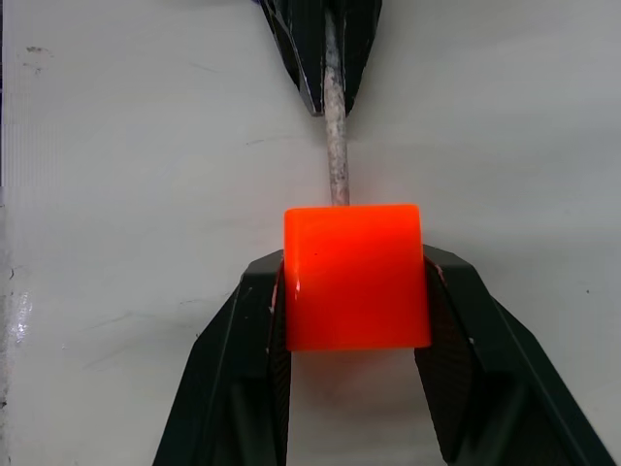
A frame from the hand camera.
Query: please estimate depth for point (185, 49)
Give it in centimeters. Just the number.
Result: 11.4
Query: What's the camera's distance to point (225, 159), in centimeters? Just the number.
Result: 10.7
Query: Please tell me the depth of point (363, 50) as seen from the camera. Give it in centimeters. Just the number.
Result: 9.7
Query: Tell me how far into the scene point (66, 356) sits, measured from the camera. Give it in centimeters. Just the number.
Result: 9.6
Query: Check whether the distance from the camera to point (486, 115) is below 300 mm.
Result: yes
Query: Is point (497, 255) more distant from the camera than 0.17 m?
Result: no
